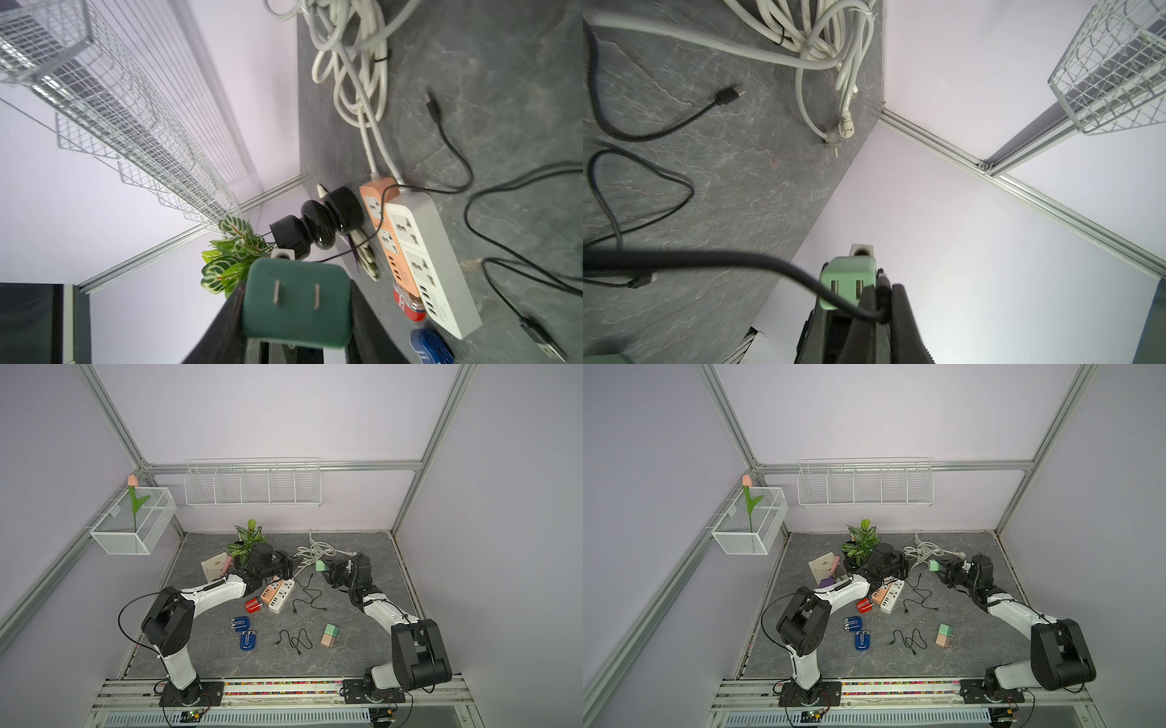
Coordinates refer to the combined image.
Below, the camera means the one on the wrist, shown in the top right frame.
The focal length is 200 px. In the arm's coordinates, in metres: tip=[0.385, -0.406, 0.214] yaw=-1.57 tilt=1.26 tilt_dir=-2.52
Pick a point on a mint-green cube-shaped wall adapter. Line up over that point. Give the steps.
Mint-green cube-shaped wall adapter: at (847, 280)
Spot straight below the gripper: (585, 111)
Offset right in the picture: about -0.011 m (measured in the arm's xy plane; from this camera angle, the point appears right of the landing spot)
Offset up in the picture: about -0.036 m
Picture right, in the arm's axes = (cos(yaw), sin(yaw)) = (cos(-1.57), sin(-1.57)) = (0.001, -1.000)
Picture up, in the arm's axes = (-sin(yaw), cos(yaw)) = (1.000, 0.001)
Move = offset right * picture right + offset up * picture up = -0.011 * (0.001, -1.000) + (-0.036) * (1.000, 0.001) = (-0.036, 0.011) m
Target = tip + move = (0.385, -0.406) + (-0.036, 0.011) = (0.349, -0.395) m
Length of the move = sqrt((-0.036)^2 + 0.011^2) = 0.038 m
Lined up to begin with (within 0.02 m)? 0.038 >= 0.02, so no
